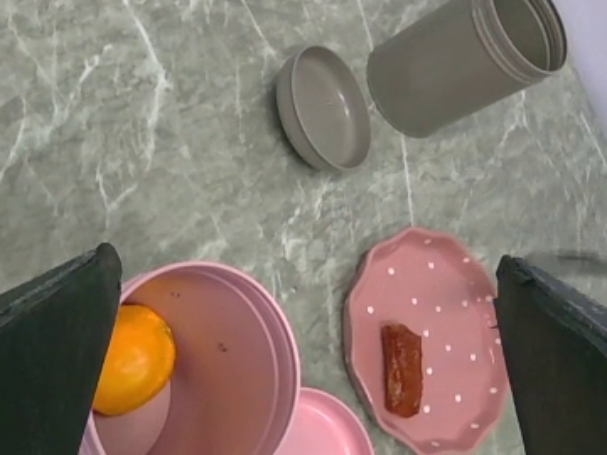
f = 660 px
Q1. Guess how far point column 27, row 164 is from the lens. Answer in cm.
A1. 43.0

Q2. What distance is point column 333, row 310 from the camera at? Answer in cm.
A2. 54.4

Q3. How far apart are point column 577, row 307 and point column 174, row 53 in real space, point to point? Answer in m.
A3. 0.457

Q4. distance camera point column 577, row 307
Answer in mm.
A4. 108

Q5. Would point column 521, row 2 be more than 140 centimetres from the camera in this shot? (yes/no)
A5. no

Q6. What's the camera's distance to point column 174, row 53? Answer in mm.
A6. 514

